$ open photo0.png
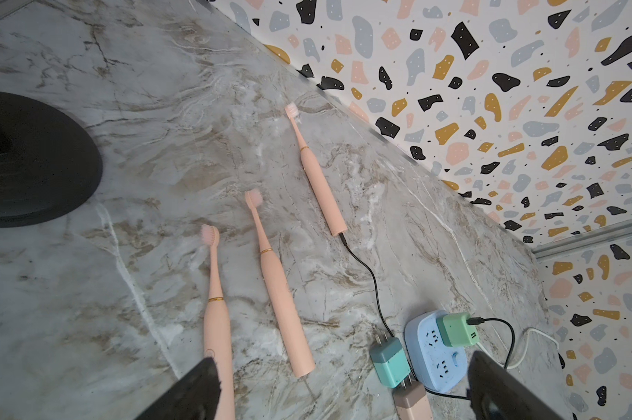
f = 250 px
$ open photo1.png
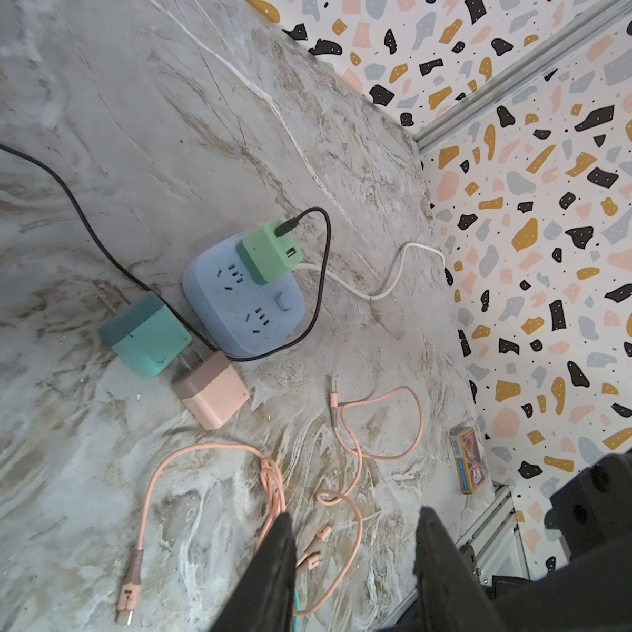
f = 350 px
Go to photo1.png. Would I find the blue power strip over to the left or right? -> left
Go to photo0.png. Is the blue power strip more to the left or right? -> right
